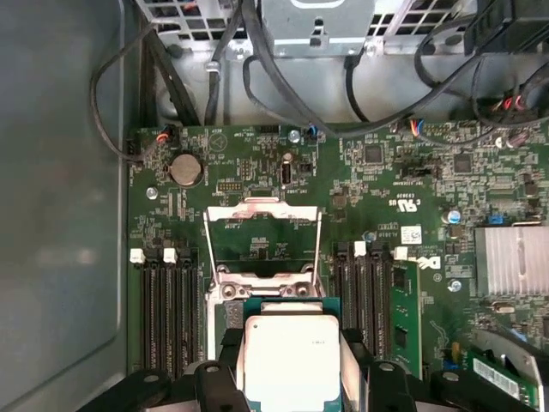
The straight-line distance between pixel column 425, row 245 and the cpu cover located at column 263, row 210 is 107 millimetres.
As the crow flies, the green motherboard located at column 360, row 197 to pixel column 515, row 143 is 107 millimetres.
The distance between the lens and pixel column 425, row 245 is 218 millimetres.
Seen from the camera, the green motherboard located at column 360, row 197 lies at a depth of 221 millimetres.
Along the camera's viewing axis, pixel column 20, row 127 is 136 millimetres out.
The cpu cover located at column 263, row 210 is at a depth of 219 millimetres.
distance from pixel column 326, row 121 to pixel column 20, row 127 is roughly 175 millimetres
